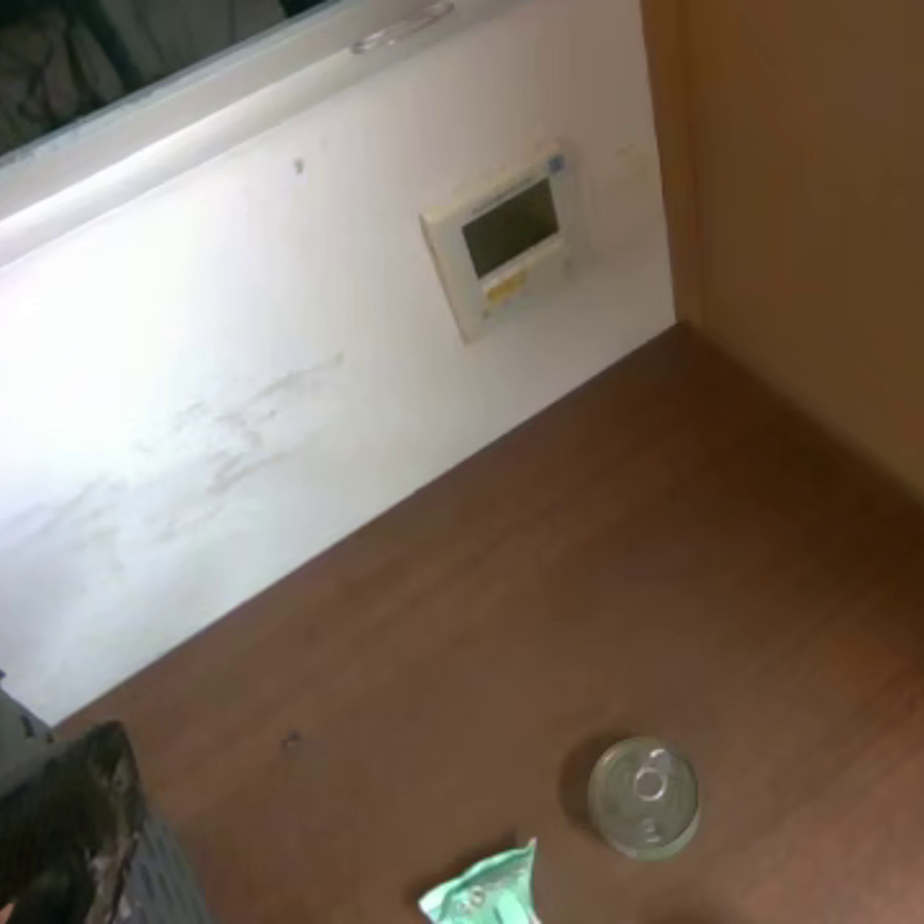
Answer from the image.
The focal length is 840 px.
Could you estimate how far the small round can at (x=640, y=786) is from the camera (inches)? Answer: ~22.2 in
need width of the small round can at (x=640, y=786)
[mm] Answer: ~72 mm
